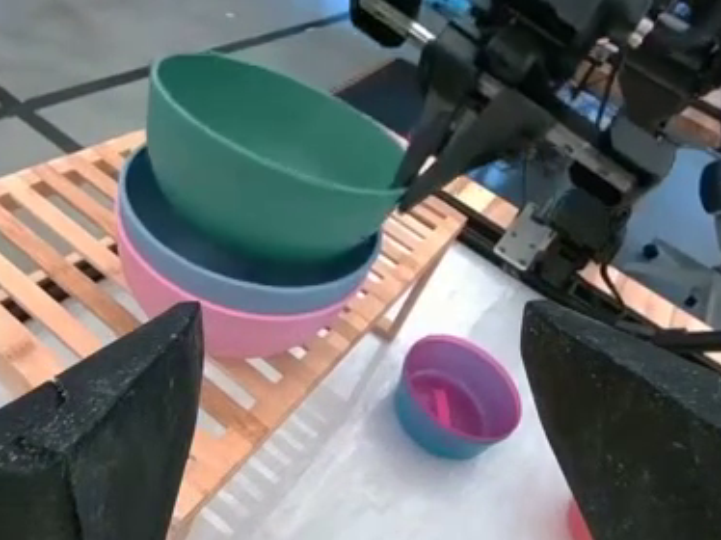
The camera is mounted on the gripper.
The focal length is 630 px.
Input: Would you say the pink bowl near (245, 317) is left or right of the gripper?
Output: Left.
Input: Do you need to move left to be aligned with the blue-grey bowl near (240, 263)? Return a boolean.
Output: True
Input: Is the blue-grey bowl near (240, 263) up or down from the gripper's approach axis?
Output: Down.
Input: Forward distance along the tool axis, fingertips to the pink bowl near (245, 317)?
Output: 18.7 cm.
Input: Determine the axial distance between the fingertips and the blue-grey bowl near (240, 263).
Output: 19.7 cm.
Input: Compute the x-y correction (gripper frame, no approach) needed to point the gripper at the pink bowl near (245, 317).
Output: Left 4.3 cm and down 9.9 cm.
